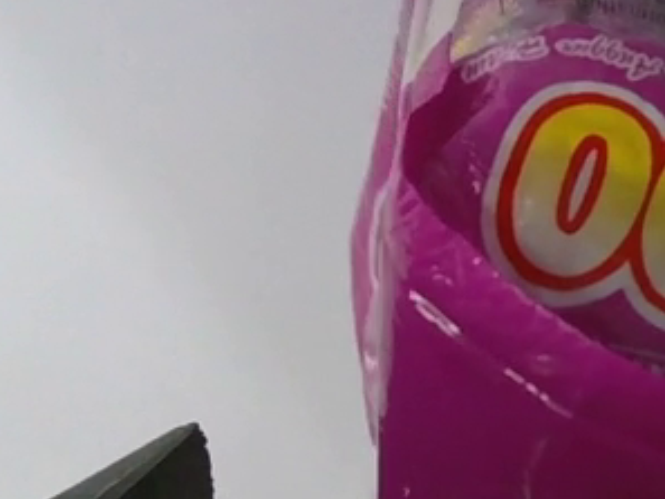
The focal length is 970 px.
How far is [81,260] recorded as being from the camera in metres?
0.354

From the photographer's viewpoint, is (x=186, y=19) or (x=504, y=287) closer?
(x=504, y=287)

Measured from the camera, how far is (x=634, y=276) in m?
0.072

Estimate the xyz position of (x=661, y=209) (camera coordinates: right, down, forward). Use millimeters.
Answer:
(25, -3, 72)

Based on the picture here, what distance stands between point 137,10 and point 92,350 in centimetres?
13.6

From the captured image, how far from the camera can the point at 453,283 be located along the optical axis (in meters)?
0.068

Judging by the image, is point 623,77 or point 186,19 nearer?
point 623,77

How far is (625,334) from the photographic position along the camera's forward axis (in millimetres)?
71

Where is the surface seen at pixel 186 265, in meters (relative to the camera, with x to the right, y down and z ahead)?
(-0.050, 0.006, 0.354)

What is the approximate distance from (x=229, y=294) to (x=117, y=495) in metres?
0.249

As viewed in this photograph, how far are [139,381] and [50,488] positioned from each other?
0.076 meters

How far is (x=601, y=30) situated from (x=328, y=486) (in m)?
0.369

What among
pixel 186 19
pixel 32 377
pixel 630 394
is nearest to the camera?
pixel 630 394

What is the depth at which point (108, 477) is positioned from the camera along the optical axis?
0.124m

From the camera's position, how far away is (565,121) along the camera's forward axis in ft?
0.241

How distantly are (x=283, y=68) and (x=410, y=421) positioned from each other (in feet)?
0.832

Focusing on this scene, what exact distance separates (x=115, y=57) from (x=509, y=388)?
0.267 m

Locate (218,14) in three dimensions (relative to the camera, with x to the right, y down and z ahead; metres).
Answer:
(-0.033, -0.070, 0.305)

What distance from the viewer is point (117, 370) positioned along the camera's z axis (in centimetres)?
38.3

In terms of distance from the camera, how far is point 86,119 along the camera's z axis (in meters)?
0.324

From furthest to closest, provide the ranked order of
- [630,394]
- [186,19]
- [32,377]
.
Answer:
[32,377]
[186,19]
[630,394]

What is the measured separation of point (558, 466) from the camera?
6.6 cm

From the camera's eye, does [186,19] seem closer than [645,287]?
No
